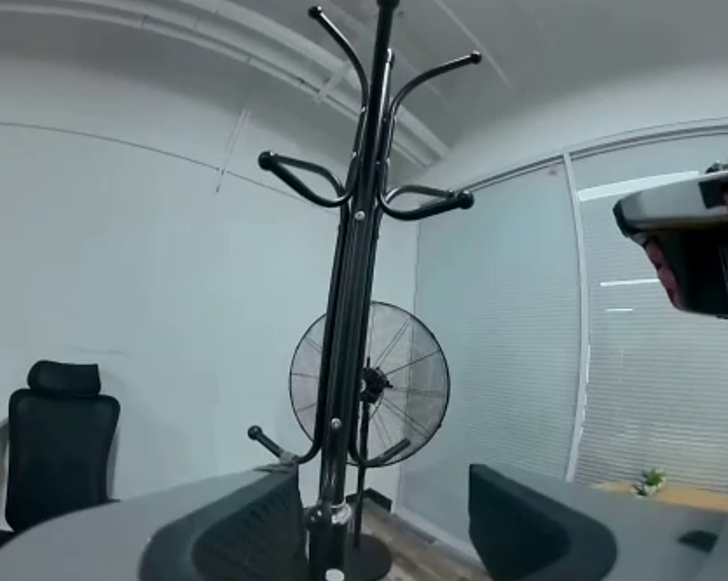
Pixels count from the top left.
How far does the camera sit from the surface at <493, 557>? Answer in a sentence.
That's 48 mm.

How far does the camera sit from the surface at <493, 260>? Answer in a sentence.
That's 1456 mm.

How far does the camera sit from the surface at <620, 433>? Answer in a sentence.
That's 707 mm.

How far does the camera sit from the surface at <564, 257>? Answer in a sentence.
That's 1134 mm.

